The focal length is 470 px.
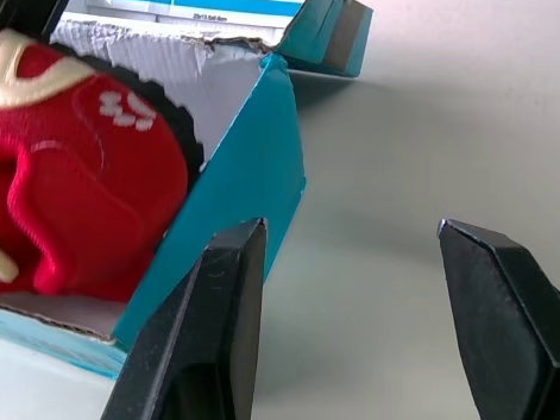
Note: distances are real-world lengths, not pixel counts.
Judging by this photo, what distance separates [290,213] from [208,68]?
0.071m

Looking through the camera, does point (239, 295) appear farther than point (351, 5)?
No

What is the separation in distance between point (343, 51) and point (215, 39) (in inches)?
3.62

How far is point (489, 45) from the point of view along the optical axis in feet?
0.858

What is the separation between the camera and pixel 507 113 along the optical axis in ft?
0.758

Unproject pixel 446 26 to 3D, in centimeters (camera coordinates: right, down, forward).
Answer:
(10.0, -11.1, 27.6)

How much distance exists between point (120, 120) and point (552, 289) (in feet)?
0.370

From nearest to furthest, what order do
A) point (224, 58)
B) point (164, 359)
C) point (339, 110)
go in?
point (164, 359), point (224, 58), point (339, 110)

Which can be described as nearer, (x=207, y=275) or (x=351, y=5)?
(x=207, y=275)

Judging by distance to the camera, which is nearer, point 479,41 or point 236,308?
point 236,308

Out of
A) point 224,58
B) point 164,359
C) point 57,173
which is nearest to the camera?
point 164,359

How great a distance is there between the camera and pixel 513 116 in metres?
0.229

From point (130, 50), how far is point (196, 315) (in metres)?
0.159

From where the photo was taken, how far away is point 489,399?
0.073 metres

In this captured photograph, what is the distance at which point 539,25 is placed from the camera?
0.871 ft

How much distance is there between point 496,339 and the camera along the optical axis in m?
0.072

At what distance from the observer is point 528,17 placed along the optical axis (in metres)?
0.271

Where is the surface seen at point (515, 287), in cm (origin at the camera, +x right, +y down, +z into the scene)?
(3.6, 1.2, 6.9)

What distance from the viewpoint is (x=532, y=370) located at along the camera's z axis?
6.2 cm

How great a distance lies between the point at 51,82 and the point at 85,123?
1.4 centimetres

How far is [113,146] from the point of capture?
0.130 m

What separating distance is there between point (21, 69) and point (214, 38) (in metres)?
0.073

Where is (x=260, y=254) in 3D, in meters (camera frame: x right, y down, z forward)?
(-0.004, 0.009, 0.094)
